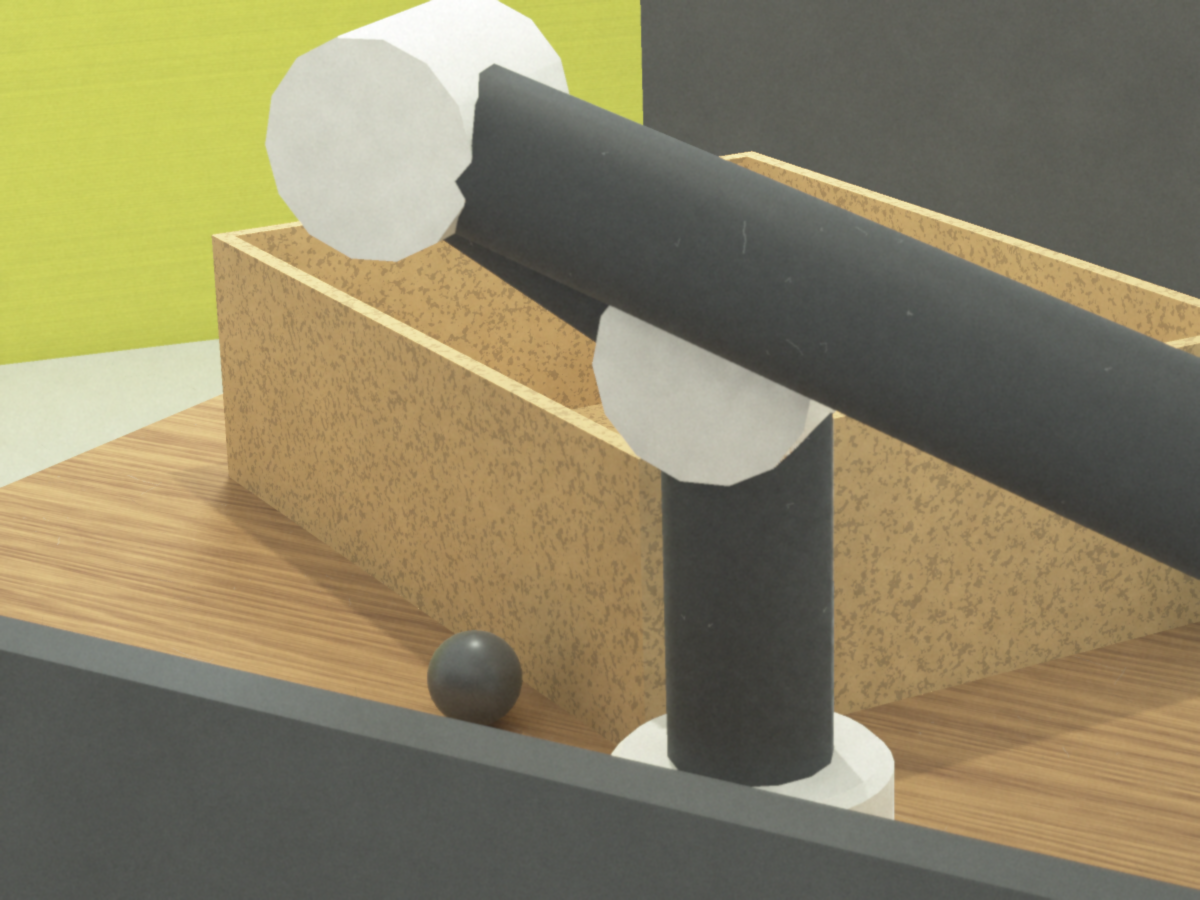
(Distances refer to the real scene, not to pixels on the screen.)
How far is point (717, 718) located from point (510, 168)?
0.648 feet

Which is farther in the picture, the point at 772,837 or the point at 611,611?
the point at 611,611

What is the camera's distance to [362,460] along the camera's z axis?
50.03 inches

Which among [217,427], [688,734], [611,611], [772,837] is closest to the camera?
[772,837]

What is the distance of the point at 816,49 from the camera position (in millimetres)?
1820

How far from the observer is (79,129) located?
4.132 metres

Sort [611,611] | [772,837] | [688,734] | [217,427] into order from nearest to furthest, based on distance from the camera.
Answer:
[772,837] → [688,734] → [611,611] → [217,427]

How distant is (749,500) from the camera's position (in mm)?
953

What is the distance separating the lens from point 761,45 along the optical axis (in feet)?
6.038

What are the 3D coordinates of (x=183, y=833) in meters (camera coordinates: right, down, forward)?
(-0.115, 0.106, 0.812)

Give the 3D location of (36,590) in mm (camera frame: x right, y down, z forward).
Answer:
(-245, 61, 1279)

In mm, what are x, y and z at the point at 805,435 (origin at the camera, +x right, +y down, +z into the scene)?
(66, -5, 944)

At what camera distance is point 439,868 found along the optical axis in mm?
765

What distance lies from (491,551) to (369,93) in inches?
10.85

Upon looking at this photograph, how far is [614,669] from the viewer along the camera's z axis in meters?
1.095

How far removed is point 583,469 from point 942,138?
0.761 meters

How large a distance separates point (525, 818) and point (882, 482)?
391 mm

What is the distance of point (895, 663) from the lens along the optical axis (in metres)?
1.133

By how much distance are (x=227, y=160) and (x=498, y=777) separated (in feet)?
11.621

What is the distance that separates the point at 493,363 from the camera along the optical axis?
4.812 ft

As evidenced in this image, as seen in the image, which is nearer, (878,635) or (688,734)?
(688,734)

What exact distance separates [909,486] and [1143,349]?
30.0 cm
